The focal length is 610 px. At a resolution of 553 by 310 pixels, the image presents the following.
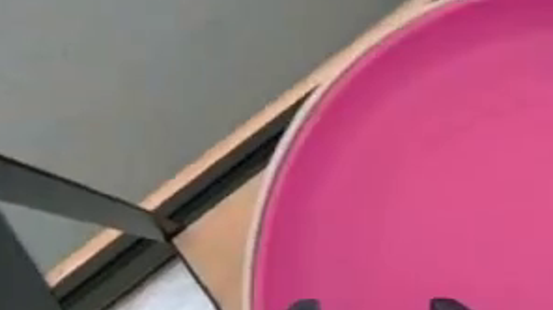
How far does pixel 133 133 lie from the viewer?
3.652 feet

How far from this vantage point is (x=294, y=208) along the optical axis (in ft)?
0.583

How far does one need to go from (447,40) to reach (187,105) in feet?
3.118

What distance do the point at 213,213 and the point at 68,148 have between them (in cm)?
97.6

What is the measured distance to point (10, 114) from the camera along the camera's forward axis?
117.6 centimetres

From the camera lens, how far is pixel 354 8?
1081 millimetres

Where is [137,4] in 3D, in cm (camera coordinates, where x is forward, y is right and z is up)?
(116.7, -25.0, 27.1)

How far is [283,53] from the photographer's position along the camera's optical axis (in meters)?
1.091

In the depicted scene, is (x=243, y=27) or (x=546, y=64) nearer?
(x=546, y=64)

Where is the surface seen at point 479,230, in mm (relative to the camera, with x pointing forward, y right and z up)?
(177, 61, -23)

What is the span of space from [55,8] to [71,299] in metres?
1.039

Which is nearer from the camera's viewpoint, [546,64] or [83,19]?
[546,64]

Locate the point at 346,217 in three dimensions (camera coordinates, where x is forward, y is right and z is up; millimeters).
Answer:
(180, 21, -19)

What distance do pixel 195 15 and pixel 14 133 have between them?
1.307 feet

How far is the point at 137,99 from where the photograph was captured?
1127 millimetres

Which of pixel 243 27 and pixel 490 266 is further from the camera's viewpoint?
pixel 243 27

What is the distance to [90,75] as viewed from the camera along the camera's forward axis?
1157 mm

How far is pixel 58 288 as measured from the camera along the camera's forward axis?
27.1 cm

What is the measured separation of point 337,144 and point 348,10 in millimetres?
941

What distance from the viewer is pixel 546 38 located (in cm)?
17.7

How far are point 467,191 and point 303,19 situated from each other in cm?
94.9
